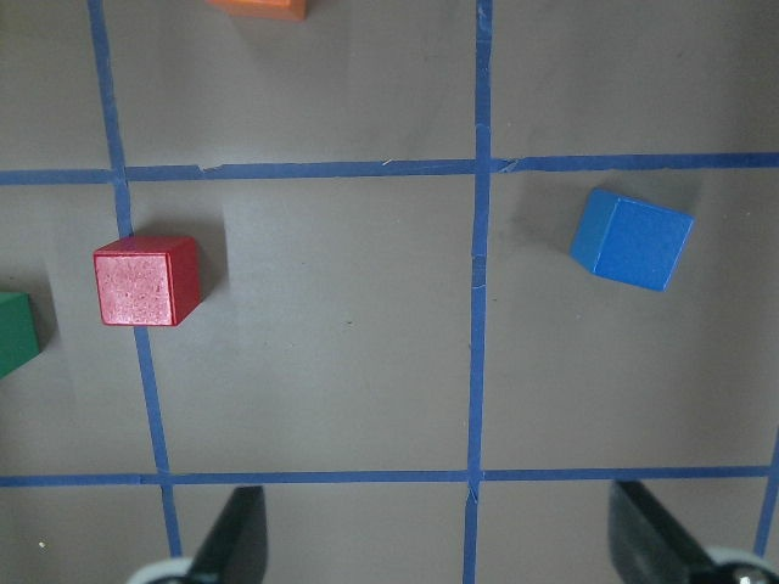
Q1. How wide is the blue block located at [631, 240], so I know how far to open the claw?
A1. 6.4 cm

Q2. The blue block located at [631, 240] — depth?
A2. 33.8 cm

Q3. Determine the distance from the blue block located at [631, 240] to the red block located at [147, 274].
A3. 29.5 cm

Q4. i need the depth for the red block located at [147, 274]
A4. 35.1 cm

